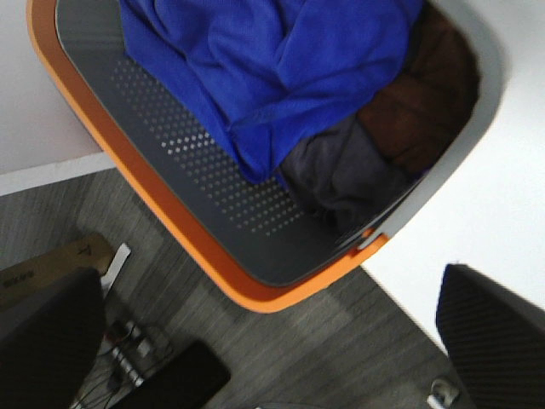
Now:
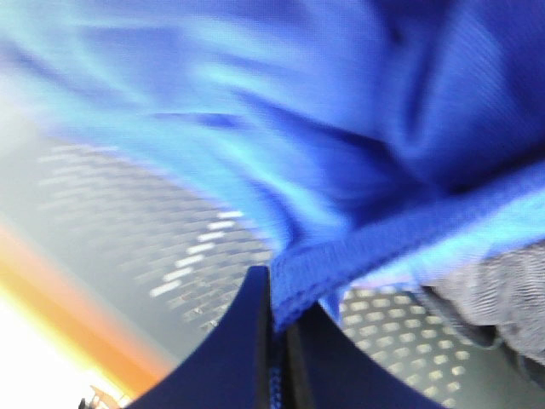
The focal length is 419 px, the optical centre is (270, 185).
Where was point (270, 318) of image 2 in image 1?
on the gripper
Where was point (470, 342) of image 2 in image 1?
[303, 216]
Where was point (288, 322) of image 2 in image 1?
on the gripper
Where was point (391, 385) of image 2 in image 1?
on the gripper
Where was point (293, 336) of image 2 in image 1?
on the gripper
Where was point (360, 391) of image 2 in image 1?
on the gripper
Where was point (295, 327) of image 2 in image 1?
on the gripper
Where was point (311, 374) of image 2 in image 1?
on the gripper
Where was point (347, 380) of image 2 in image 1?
on the gripper
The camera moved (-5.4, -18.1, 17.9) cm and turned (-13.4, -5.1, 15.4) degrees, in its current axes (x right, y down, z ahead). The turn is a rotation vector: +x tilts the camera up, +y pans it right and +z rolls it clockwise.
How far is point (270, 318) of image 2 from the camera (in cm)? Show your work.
In image 1: it moves with the camera, so can't triangulate
Depth by eye ≈ 9.5 cm
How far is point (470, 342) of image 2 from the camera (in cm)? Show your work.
In image 1: (303, 216)
Lens distortion: small
Corrected for the turn = (303, 216) rotated by (13.4, 5.1, -15.4) degrees = (335, 103)
Parallax in y = 103 - 342 = -239 px
Pixels from centre = 103 - 185 = -82 px
Depth = (focal length * move down - pixels from centre * move ahead) / parallax = (419 * (-18.1) - (-82) * 17.9) / (-239) = (-7583.9 - (-1467.8)) / (-239) = -6116.1 / (-239) = 25.6 cm
